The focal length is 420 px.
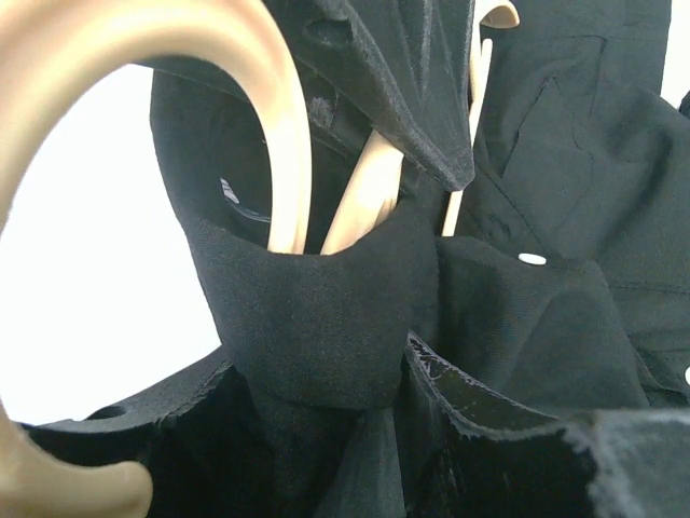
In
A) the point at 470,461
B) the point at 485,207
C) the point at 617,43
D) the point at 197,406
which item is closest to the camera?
the point at 470,461

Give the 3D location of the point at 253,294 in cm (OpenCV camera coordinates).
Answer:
(-2.2, 0.7, 9.4)

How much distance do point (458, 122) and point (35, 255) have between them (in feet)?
0.61

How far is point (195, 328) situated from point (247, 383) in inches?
3.61

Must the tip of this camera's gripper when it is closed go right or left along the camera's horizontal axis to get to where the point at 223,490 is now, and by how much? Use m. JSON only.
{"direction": "left", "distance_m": 0.020}

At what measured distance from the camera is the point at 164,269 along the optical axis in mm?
183

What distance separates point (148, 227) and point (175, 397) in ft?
0.40

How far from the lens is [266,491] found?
11.6 cm

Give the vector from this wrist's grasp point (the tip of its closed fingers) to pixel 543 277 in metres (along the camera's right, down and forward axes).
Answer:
(0.088, -0.019, 0.024)

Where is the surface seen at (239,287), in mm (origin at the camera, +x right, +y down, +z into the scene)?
(-25, 6, 94)

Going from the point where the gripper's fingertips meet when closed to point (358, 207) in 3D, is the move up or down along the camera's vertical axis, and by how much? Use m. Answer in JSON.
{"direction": "up", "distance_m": 0.040}

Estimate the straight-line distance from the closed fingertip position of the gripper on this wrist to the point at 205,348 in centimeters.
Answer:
7.3

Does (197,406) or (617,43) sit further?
(617,43)

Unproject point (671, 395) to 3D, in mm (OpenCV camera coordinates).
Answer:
(154, 64, 199)

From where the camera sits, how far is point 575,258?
0.21m

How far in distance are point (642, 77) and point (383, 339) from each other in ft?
0.92

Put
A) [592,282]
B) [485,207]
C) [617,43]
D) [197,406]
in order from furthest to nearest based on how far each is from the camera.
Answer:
[617,43] → [485,207] → [592,282] → [197,406]

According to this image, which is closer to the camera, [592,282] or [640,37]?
[592,282]

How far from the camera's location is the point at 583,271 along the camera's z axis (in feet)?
0.58

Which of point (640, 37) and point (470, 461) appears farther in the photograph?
point (640, 37)

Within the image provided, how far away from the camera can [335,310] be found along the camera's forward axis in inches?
4.04

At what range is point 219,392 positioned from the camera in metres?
0.09

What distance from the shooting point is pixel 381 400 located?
118 mm

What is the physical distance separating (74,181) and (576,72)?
269mm

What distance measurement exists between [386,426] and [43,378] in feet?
0.50

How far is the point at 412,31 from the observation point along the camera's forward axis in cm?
10.4

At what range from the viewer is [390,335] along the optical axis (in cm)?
11.8
